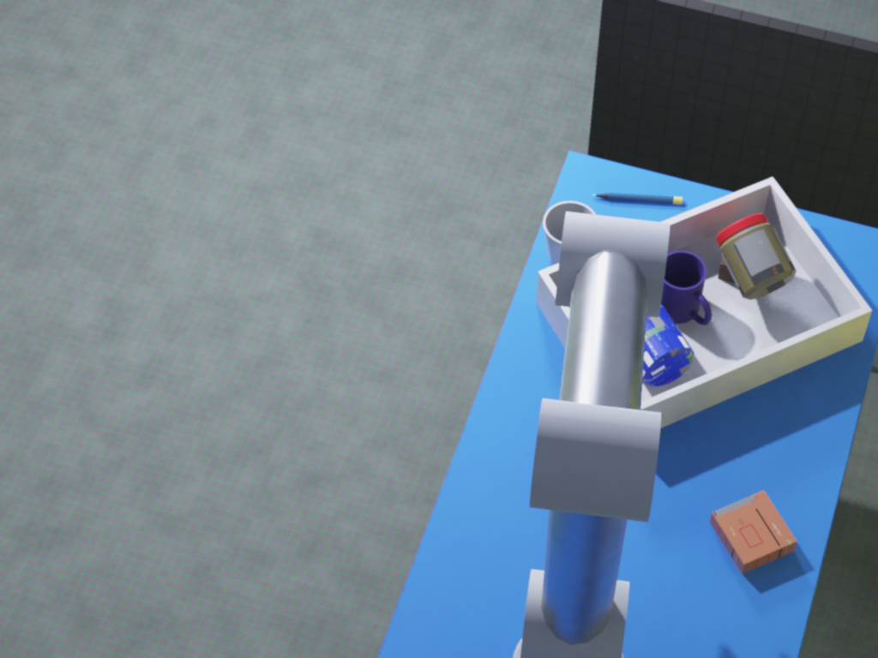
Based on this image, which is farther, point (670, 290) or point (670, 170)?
point (670, 170)

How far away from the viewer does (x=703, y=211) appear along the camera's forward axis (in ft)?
9.379

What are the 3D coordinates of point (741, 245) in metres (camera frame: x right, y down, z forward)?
(0.417, -0.115, 2.777)

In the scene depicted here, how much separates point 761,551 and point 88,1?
2050 millimetres

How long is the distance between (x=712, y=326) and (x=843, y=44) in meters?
0.466

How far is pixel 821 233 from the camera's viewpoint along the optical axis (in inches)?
115.35

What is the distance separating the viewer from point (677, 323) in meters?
2.836

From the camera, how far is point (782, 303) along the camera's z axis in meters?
2.856

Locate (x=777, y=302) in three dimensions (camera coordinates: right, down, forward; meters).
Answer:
(0.480, -0.038, 2.858)

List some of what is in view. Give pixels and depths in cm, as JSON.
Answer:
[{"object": "mug", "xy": [685, 288], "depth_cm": 276.9}, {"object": "box", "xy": [753, 531], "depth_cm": 262.4}]

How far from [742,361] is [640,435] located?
80.3 cm

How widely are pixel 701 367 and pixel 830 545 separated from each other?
2.275ft

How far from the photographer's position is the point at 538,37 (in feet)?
13.075

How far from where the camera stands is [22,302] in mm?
3626

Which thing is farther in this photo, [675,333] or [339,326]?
[339,326]

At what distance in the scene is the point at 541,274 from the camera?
9.175 feet

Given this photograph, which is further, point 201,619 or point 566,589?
point 201,619

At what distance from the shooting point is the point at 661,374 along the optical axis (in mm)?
2744
